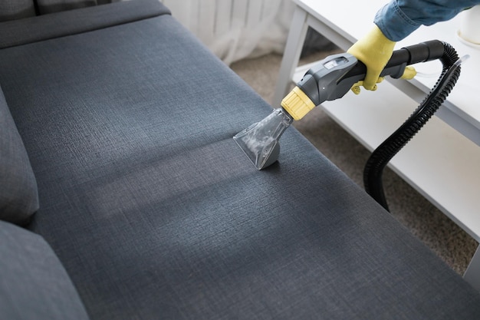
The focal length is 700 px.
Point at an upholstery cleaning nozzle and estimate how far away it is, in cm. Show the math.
Position in the image: (264, 138)
Endpoints: (248, 158), (284, 111)
Size in the image = √((284 - 248)² + (158 - 111)²) = 59 px
True size ≈ 14.4 cm
Distance from the camera = focal length × true size / size in the image = 700 × 14.4 / 59 = 170.8 cm
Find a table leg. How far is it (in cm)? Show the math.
Position in the image: (290, 54)
Endpoints: (276, 107), (303, 9)
Size in the image = √((303 - 276)² + (107 - 9)²) = 102 px
True size ≈ 33.0 cm
Distance from the camera = focal length × true size / size in the image = 700 × 33.0 / 102 = 226.5 cm
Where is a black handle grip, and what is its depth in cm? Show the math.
Position in the image: (402, 59)
Endpoints: (343, 78), (444, 46)
Size in the image = √((444 - 343)² + (78 - 46)²) = 106 px
True size ≈ 26.2 cm
Distance from the camera = focal length × true size / size in the image = 700 × 26.2 / 106 = 173.0 cm
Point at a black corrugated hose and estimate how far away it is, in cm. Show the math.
Position in the image: (411, 125)
Endpoints: (366, 191), (457, 54)
Size in the image = √((457 - 366)² + (191 - 54)²) = 164 px
True size ≈ 42.0 cm
Distance from the camera = focal length × true size / size in the image = 700 × 42.0 / 164 = 179.3 cm
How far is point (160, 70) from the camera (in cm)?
191.8
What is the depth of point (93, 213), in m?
1.56
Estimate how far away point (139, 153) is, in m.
1.69
